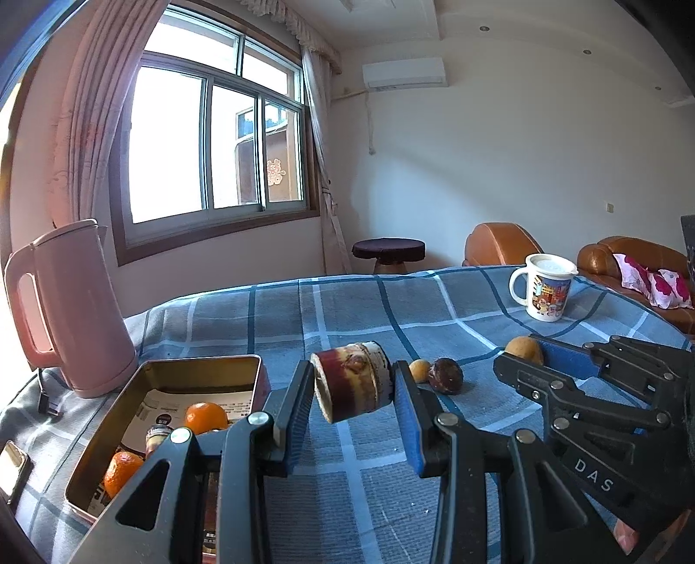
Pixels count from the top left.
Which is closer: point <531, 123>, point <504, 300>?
It's point <504, 300>.

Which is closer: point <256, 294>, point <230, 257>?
It's point <256, 294>.

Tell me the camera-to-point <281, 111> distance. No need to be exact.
Close to 1.8 m.

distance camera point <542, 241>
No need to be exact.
That's 2.1 m.

